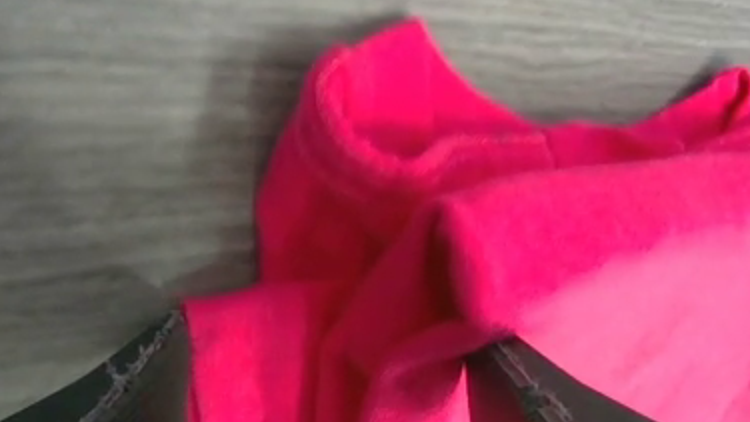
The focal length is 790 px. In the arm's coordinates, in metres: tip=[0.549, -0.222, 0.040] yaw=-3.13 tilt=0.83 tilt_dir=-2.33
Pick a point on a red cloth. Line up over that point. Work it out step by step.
Red cloth: at (435, 223)
Where the gripper would land: (303, 316)
Gap right in the image ~ 0.016 m
Gap up in the image ~ 0.021 m
Image right, in the arm's axes = (cos(yaw), sin(yaw)) = (cos(-3.13), sin(-3.13)) = (-1.000, -0.012)
Image up, in the arm's axes = (-sin(yaw), cos(yaw)) = (0.012, -1.000)
Move = gap right * image right + gap up * image up = 0.016 * (-1.000, -0.012) + 0.021 * (0.012, -1.000) = (-0.016, -0.021) m
Target = tip + move = (0.549, -0.222) + (-0.016, -0.021) = (0.533, -0.243) m
Length of the move = sqrt((-0.016)**2 + (-0.021)**2) = 0.026 m
Already lined up (within 0.02 m)? 0.026 >= 0.02, so no
